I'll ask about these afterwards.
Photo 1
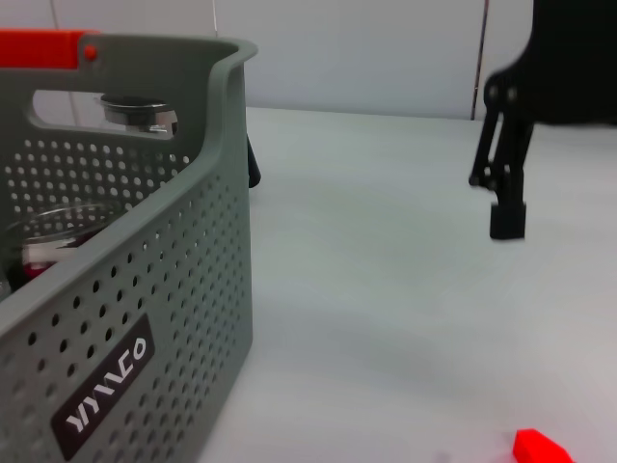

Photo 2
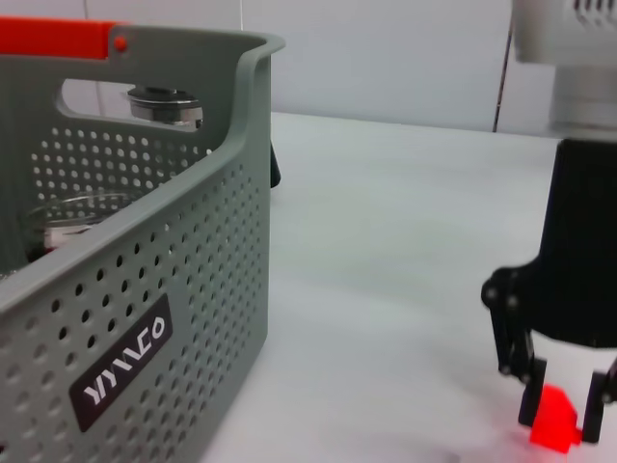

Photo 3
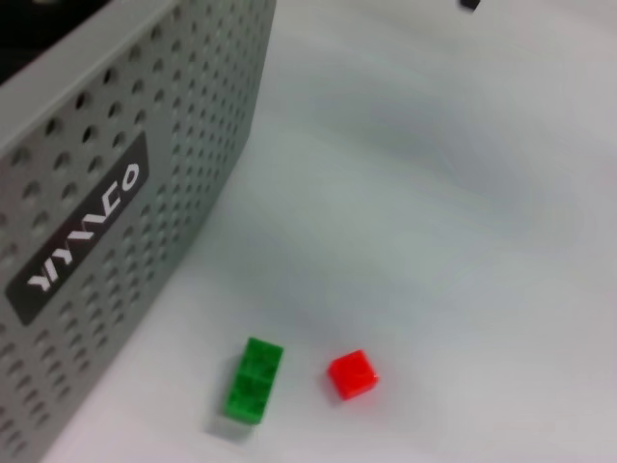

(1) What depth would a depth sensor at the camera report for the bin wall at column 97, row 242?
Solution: 164 millimeters
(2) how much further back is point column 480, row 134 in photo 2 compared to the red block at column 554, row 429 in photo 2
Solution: 500 millimeters
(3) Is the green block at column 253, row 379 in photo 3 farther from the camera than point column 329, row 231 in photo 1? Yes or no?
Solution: no
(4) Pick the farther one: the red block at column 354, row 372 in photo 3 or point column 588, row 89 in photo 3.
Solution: point column 588, row 89 in photo 3
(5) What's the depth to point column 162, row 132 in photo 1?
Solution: 517 millimeters
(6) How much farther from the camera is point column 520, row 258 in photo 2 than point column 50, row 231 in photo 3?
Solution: 347 millimeters
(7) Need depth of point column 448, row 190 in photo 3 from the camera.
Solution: 329 millimeters
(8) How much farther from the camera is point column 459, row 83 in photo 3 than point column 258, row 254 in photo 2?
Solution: 54 millimeters
